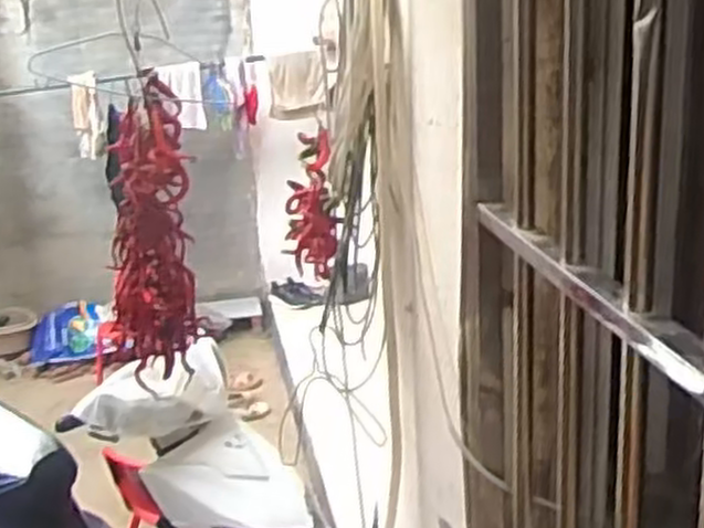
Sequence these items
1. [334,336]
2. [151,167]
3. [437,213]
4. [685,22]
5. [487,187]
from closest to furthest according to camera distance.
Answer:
[685,22] < [487,187] < [437,213] < [151,167] < [334,336]

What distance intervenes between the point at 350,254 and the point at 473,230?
1.776 ft

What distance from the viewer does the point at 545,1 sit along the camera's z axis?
0.913m

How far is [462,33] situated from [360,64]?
0.330 metres

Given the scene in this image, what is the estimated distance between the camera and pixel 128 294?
4.827ft

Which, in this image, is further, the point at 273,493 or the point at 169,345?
the point at 273,493

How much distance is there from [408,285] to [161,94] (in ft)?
1.733

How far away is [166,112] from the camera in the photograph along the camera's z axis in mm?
1451

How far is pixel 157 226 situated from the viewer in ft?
4.799

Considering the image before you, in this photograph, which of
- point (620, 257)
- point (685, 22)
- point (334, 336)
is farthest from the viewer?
point (334, 336)

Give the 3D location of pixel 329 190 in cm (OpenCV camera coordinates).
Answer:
(-3.9, -12.7, 149.3)

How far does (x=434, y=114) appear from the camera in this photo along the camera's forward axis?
1.221m

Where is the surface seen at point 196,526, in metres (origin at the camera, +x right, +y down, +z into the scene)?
(-0.352, 0.587, 1.953)

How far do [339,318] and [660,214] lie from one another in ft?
3.161

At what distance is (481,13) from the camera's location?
1.039 m

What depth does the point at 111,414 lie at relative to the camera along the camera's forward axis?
1894mm

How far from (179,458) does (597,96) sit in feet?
4.902

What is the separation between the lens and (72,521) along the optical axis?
2383 mm

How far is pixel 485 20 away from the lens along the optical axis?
103.8 centimetres

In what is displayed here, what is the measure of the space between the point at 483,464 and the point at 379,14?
69.0cm

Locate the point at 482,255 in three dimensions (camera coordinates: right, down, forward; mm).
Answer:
(161, -12, 1122)

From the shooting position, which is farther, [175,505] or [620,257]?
[175,505]

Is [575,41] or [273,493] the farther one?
[273,493]
